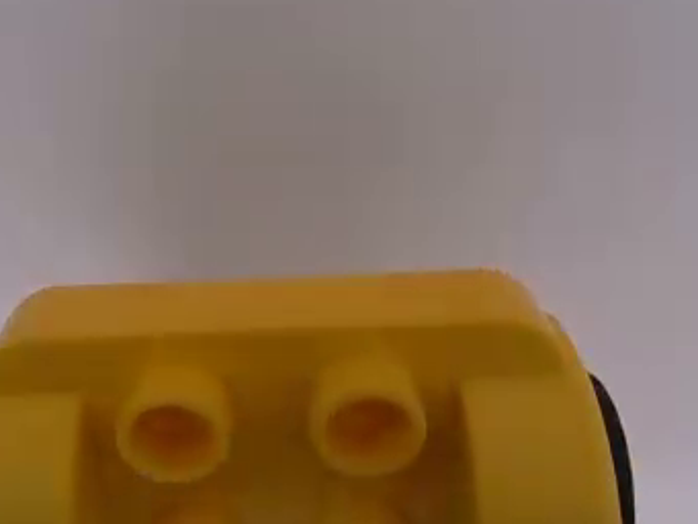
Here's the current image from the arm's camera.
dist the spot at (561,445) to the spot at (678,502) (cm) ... 16.2
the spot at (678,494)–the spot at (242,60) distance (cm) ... 15.0
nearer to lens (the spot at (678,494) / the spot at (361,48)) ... spot at (361,48)
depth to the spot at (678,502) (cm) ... 20.8
